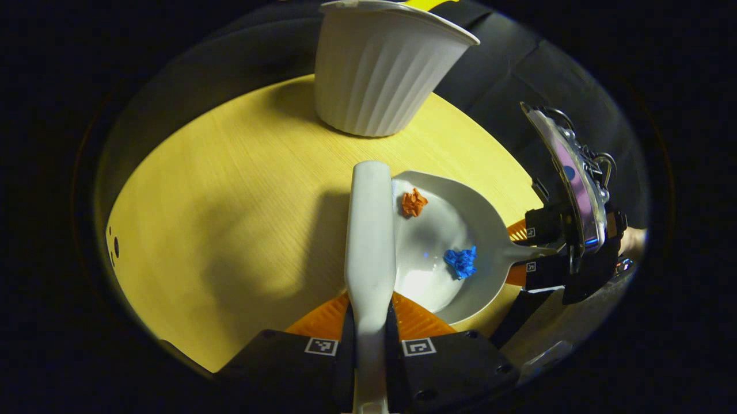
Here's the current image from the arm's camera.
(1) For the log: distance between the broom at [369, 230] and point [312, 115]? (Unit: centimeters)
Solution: 27 centimeters
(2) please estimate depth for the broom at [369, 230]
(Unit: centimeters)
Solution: 12 centimeters
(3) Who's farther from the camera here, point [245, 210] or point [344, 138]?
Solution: point [344, 138]
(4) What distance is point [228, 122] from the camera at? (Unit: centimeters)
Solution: 23 centimeters
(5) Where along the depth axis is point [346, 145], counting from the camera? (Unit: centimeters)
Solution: 26 centimeters
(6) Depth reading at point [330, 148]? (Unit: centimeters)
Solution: 25 centimeters
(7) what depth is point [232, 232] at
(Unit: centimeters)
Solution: 18 centimeters
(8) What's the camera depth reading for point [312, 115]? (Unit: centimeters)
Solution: 27 centimeters
